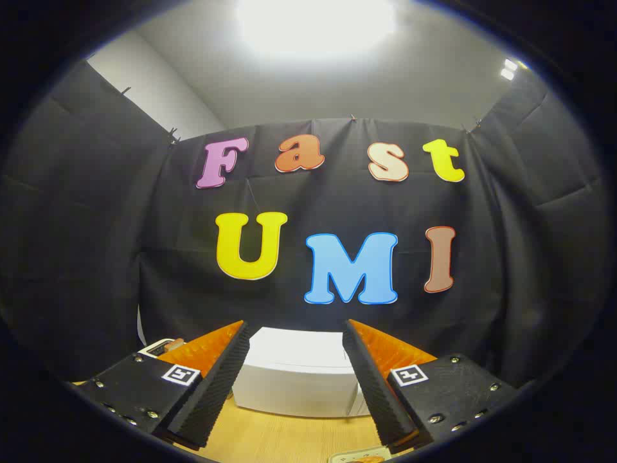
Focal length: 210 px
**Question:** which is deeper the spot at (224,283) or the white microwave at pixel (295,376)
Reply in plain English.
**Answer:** Between the white microwave at pixel (295,376) and the spot at (224,283), the one that lies farther from the camera is the spot at (224,283).

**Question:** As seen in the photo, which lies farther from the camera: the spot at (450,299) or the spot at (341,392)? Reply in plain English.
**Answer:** Of the spot at (450,299) and the spot at (341,392), the camera is farther from the spot at (450,299).

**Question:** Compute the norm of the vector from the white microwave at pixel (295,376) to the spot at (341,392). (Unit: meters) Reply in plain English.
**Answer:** As the crow flies, the white microwave at pixel (295,376) to the spot at (341,392) is 0.123 m.

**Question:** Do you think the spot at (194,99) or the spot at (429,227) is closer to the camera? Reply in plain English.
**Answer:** Of the spot at (194,99) and the spot at (429,227), nearest the camera position is the spot at (429,227).

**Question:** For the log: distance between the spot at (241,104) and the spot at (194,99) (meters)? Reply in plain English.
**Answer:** The 3D distance between the spot at (241,104) and the spot at (194,99) comes to 0.496 m.

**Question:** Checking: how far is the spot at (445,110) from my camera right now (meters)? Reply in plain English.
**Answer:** The distance from the camera to the spot at (445,110) is 1.401 m.

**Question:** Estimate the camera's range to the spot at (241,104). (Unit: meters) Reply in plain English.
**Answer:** The camera's distance to the spot at (241,104) comes out to 1.677 m.

